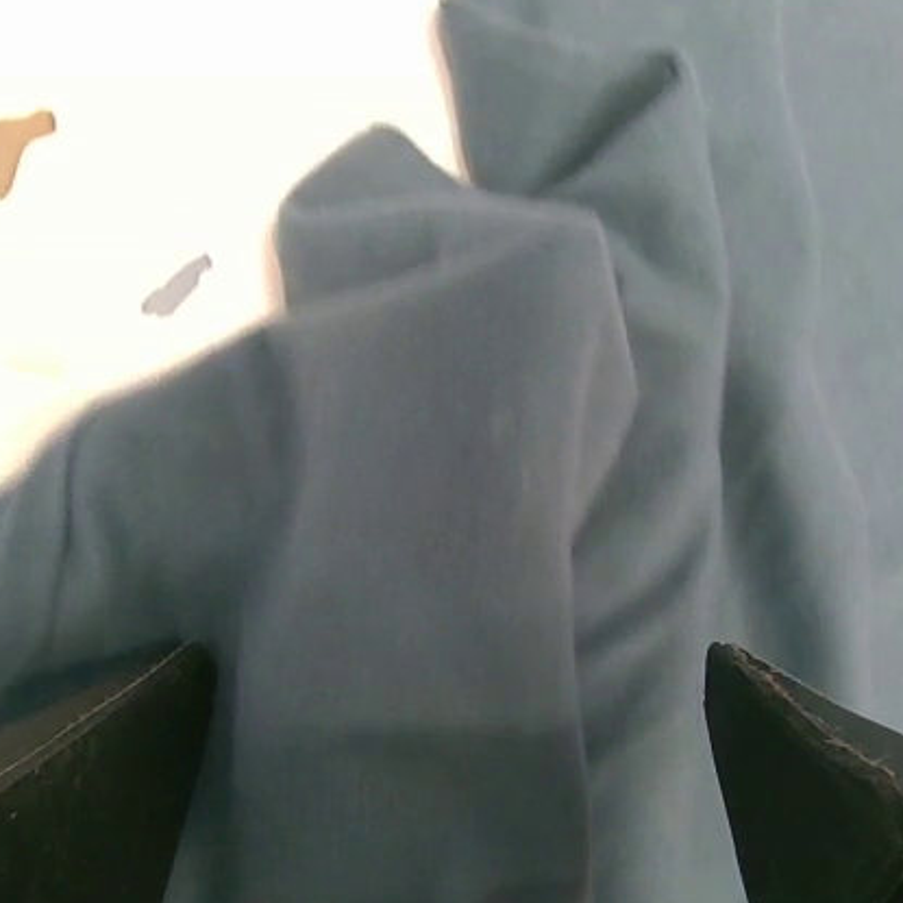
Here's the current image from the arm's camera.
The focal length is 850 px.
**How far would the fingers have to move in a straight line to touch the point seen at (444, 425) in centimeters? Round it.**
About 4 cm straight-line.

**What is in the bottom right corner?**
A dark gripper finger

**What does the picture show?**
A close-up of rumpled grey-blue cloth between two dark gripper fingers, beside a bright white surface.

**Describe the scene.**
Folded and wrinkled grey-blue fabric fills most of the view, with two dark gripper fingers reaching in from the bottom corners. At the upper left is a bright white surface with a tan shape and a small greyish shape on it.

